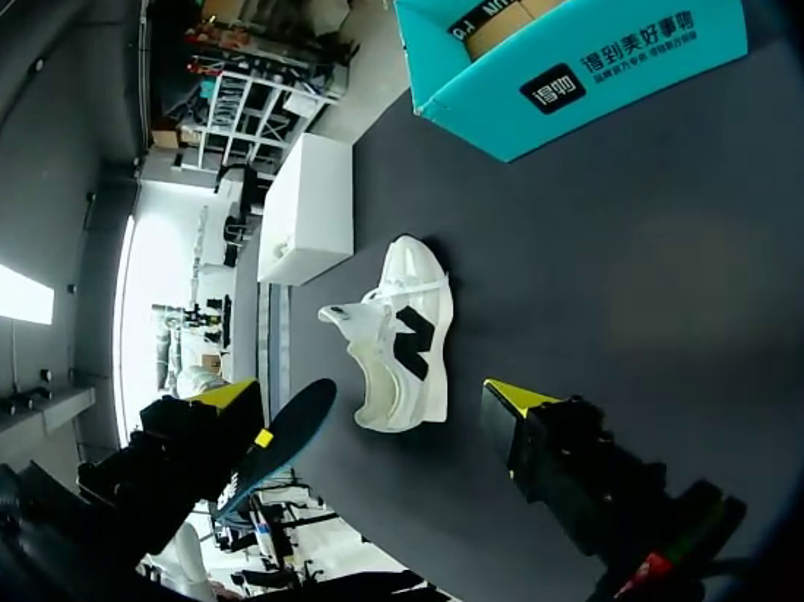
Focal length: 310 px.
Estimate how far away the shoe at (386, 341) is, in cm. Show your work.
Actual size ≈ 15.2 cm
Opposite edges: (350, 354), (453, 318)
Apparent size = √((453 − 350)² + (354 − 318)²) = 109 px
Depth = focal length × actual size / apparent size = 310 × 15.2 / 109 = 43.2 cm
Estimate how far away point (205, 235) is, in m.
4.295
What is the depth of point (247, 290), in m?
1.939
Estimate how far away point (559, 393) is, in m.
0.268
